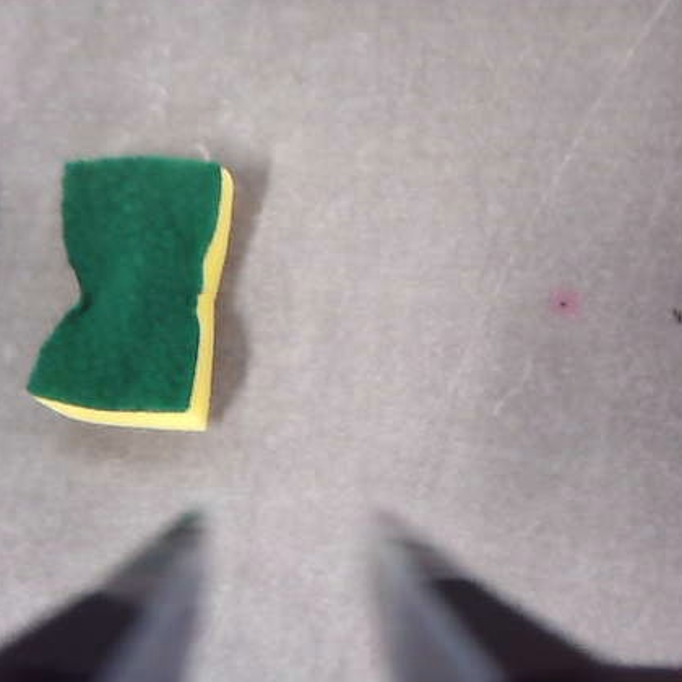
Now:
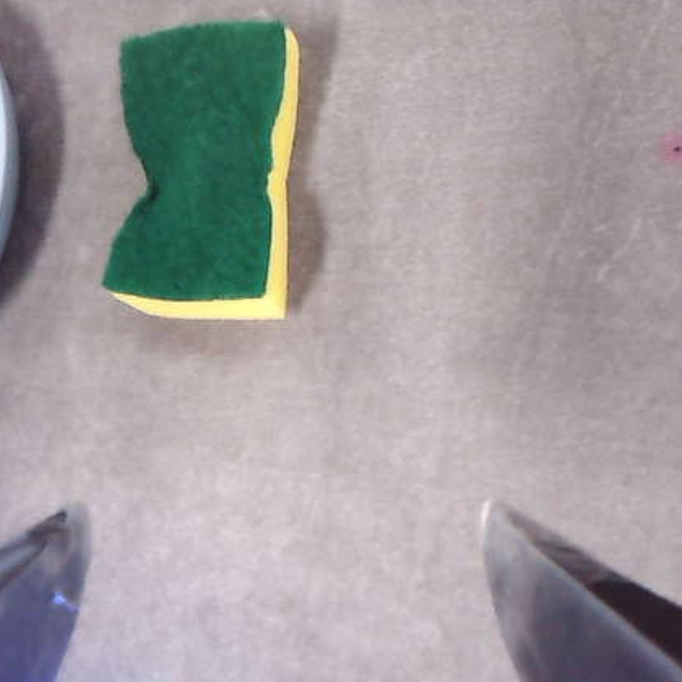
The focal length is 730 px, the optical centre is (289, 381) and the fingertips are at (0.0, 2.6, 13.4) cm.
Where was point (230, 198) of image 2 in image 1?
[161, 316]
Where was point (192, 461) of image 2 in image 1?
[102, 568]
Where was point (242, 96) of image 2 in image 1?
[178, 225]
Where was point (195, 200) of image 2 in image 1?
[127, 315]
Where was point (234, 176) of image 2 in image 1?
[166, 296]
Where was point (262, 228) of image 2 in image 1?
[189, 346]
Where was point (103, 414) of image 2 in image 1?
[13, 516]
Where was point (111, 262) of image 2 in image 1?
[37, 367]
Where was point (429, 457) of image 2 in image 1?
[338, 573]
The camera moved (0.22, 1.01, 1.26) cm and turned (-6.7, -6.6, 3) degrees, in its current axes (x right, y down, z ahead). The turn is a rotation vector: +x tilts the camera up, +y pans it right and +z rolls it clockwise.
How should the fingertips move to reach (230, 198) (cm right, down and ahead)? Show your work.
Match in image 1: (161, 316)
Lens distortion: small
With the camera's turn undone = (161, 316) rotated by (6.7, 6.6, -3) degrees = (240, 235)
Shift in y = 235 - 198 = 37 px
Pixels from centre = 235 - 381 = -146 px
Depth = (focal length * move down - pixels from centre * move ahead) / shift = (730 * 1.01 - (-146) * 1.26) / 37 = (737.3 - (-183.96)) / 37 = 921.26 / 37 = 24.9 cm
Right of the camera = (x - centre x) * depth / focal length = (230 - 289) * 24.9 / 730 = -2.0 cm
Down from the camera = (y - centre y) * depth / focal length = (198 - 381) * 24.9 / 730 = -6.2 cm
Offset = (right, down, depth) - fingertips = (-2.0, -6.2, 24.9) - (0.0, 2.6, 13.4) = (-2.0, -8.8, 11.5) cm
Between the fingers? no
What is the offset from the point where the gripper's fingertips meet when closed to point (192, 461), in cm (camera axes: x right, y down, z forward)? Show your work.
Match in image 1: (102, 568)
Lens distortion: small, but the point shifts too little to triangulate reliably
Depth by eye ~ 29.1 cm
Right of the camera = (x - centre x) * depth / focal length = (192 - 289) * 29.1 / 730 = -3.9 cm
Down from the camera = (y - centre y) * depth / focal length = (461 - 381) * 29.1 / 730 = 3.2 cm
Offset = (right, down, depth) - fingertips = (-3.9, 3.2, 29.1) - (0.0, 2.6, 13.4) = (-3.9, 0.6, 15.7) cm
Between the fingers? no
